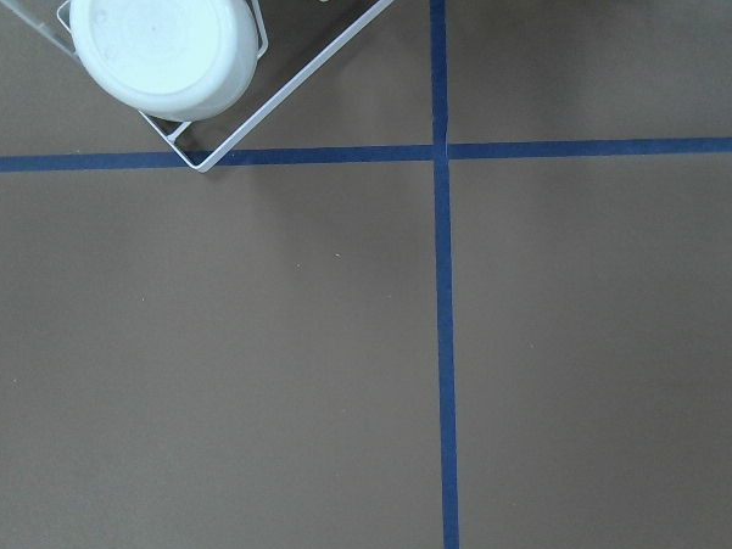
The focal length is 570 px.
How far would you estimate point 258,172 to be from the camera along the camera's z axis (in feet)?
1.16

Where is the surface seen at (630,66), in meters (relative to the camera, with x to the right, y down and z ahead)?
(0.165, -0.130, 0.355)

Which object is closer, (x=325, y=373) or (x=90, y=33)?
(x=90, y=33)

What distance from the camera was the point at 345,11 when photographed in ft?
1.15

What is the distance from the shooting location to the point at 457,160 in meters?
0.35

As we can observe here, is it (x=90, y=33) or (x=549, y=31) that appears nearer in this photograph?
(x=90, y=33)

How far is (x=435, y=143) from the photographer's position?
0.35 meters

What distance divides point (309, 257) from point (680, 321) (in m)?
0.24

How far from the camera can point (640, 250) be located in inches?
14.03

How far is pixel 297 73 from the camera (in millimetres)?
351

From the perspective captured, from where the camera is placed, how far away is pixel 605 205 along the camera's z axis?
35.6 centimetres

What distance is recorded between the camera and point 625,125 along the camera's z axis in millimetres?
355

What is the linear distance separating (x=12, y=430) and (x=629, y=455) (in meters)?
0.39

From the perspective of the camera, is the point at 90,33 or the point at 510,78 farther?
the point at 510,78

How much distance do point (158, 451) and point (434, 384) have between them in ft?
0.58

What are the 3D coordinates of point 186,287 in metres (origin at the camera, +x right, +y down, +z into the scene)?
(-0.112, 0.008, 0.353)

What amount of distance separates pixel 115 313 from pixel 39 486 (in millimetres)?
120

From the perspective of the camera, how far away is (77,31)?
0.19 meters

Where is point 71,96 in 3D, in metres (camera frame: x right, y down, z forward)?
(-0.183, -0.111, 0.351)

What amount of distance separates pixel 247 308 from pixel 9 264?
0.15m

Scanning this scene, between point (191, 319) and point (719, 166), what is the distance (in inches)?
13.55
